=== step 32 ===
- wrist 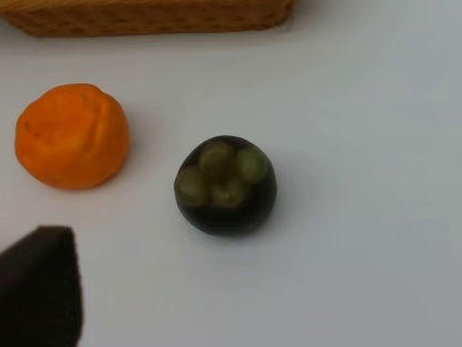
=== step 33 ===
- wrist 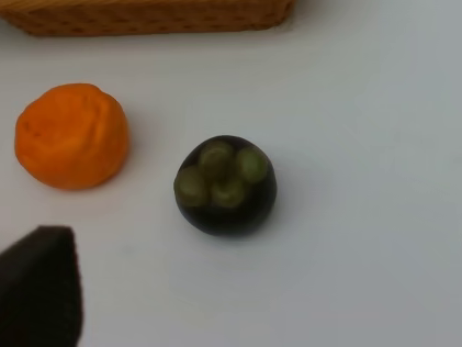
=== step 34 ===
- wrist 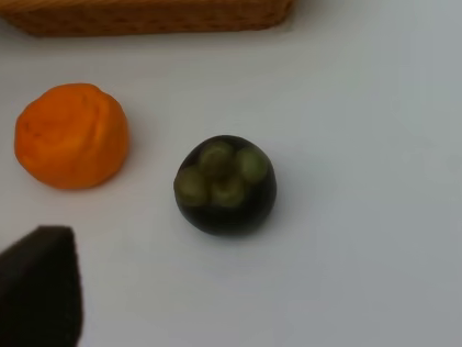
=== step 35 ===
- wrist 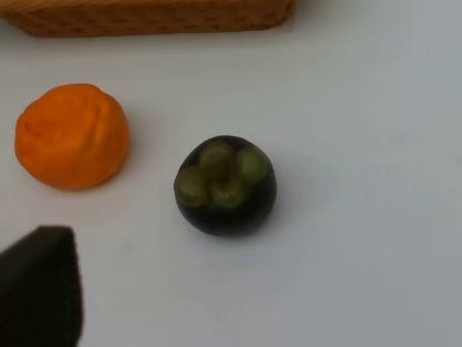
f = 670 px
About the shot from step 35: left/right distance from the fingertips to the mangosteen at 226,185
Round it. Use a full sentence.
With respect to the gripper tips, the lateral displacement of the mangosteen at 226,185 is 2 inches to the left.
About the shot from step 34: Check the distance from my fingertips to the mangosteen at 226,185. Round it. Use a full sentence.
Measured at the fingertips, my distance to the mangosteen at 226,185 is 11 inches.
